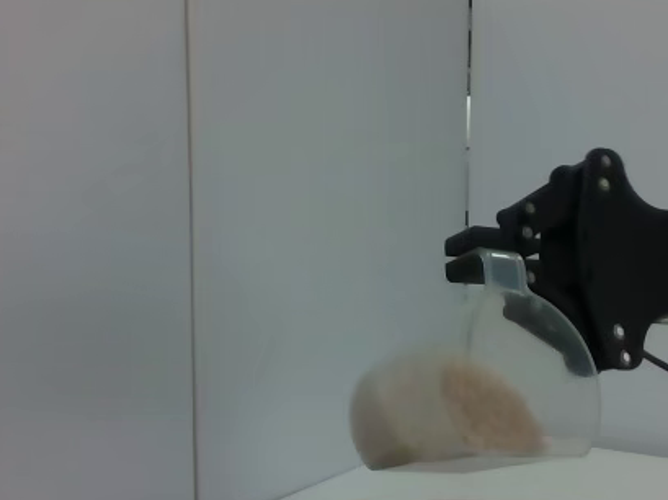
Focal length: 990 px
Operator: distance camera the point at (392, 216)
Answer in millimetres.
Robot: 867 millimetres.
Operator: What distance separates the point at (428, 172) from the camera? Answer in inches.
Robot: 36.1 inches.
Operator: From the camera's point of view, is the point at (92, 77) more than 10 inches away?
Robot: Yes.
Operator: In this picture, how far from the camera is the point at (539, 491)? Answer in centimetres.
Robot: 77.0 centimetres.
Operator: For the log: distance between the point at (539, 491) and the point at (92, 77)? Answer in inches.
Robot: 17.9 inches.
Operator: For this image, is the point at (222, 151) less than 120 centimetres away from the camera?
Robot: Yes.
